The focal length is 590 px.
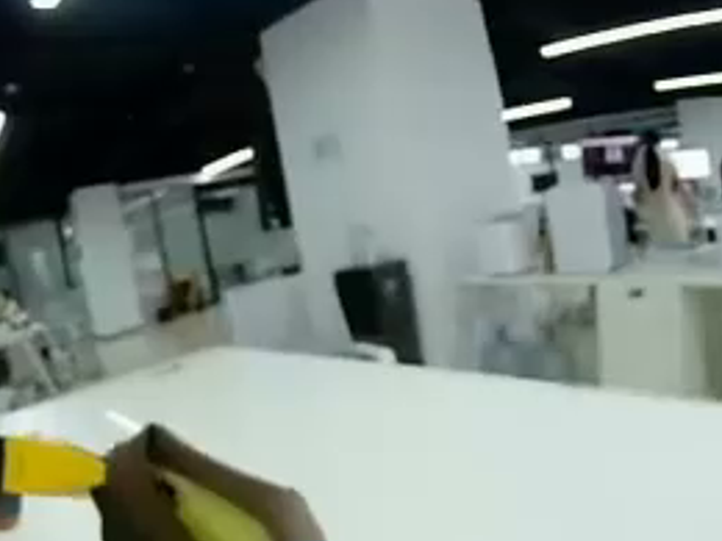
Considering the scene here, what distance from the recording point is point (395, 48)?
3.186 meters

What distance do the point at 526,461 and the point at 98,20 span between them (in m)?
3.585

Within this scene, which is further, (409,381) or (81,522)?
(409,381)

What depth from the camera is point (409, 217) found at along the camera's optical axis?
3.167m

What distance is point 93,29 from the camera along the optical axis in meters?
3.313

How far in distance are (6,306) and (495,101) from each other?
16.801ft

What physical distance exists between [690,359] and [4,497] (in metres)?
2.522

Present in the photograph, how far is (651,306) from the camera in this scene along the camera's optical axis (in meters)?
2.201

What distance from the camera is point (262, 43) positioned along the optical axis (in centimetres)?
387.5

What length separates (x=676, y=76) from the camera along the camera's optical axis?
19.670 feet

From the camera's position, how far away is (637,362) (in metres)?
2.275

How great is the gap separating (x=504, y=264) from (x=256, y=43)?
8.636 ft

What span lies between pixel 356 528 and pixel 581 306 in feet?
10.396

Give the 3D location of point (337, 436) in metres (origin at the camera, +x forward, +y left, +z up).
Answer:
(1.066, 0.043, -0.309)

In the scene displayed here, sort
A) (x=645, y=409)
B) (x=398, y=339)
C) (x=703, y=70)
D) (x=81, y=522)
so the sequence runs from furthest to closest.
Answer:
(x=703, y=70) > (x=398, y=339) > (x=645, y=409) > (x=81, y=522)

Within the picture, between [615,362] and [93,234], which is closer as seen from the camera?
[615,362]

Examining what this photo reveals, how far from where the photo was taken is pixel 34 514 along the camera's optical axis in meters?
0.871

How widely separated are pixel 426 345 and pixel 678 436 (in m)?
2.389

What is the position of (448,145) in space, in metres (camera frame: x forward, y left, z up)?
(3.342, -0.503, 0.730)

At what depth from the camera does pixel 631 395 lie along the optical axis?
1.011m

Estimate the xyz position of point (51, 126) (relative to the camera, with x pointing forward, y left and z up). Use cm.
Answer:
(476.0, 276.7, 141.6)

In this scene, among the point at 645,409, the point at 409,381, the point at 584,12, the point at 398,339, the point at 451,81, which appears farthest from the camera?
the point at 584,12

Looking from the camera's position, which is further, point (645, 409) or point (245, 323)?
point (245, 323)
